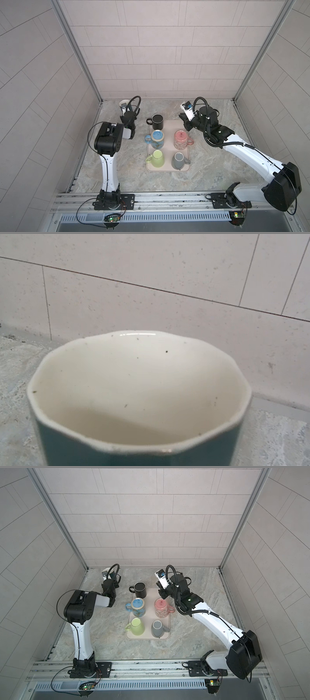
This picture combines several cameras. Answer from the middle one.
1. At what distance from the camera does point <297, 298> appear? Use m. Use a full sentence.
Looking through the camera, point <297, 298> is about 0.267 metres away.
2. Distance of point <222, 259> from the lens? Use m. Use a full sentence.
Point <222, 259> lies at roughly 0.270 metres from the camera.
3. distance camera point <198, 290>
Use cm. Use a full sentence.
Point <198, 290> is at a depth of 28.9 centimetres.
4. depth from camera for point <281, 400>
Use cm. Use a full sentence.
Point <281, 400> is at a depth of 31.4 centimetres.
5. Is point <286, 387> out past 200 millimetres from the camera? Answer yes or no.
Yes.
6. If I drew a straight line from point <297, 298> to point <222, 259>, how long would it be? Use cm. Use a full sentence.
The distance separating point <297, 298> and point <222, 259> is roughly 7.2 centimetres.
